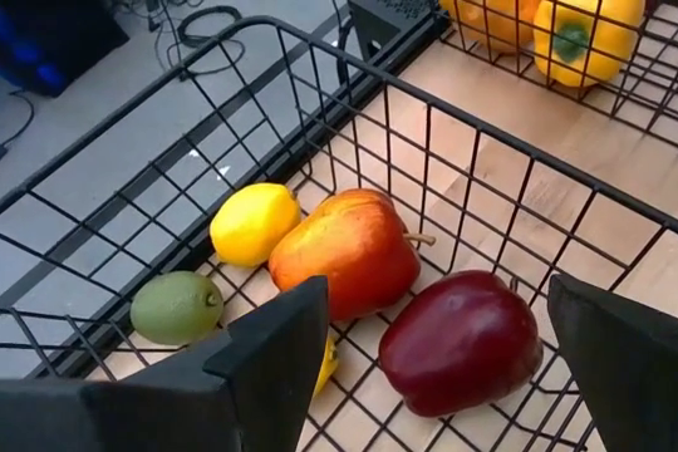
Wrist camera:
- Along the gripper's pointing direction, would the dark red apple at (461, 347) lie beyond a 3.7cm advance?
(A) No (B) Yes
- (B) Yes
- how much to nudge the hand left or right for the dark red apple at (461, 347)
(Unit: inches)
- 0.7in right
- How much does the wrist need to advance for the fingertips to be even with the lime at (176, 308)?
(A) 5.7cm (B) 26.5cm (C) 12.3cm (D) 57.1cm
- (C) 12.3cm
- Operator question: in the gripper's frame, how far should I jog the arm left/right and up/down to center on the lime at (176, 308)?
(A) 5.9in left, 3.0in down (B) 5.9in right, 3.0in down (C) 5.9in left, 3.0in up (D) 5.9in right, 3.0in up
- (A) 5.9in left, 3.0in down
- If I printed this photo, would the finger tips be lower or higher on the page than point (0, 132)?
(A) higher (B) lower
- (B) lower
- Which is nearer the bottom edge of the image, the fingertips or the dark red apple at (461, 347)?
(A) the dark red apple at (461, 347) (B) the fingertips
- (A) the dark red apple at (461, 347)
